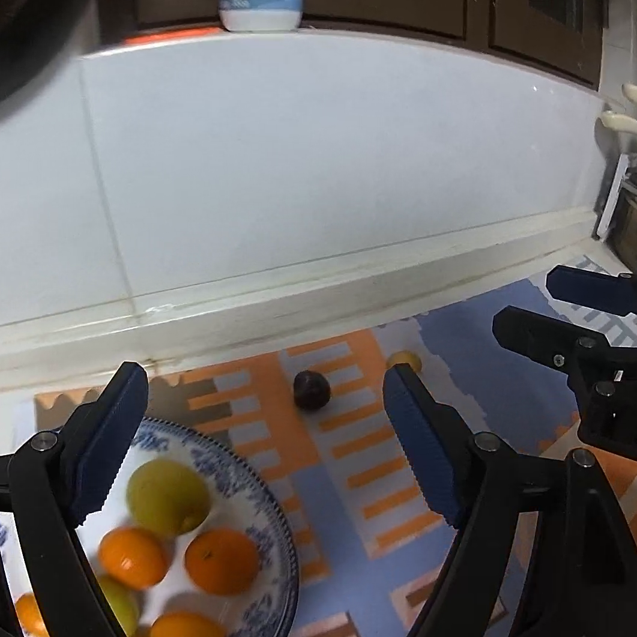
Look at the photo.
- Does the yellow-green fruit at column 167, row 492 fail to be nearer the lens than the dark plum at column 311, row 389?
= no
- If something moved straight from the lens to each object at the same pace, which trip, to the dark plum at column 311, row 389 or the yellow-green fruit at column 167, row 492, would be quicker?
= the yellow-green fruit
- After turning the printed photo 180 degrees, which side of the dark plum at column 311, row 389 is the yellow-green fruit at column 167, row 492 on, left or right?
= right
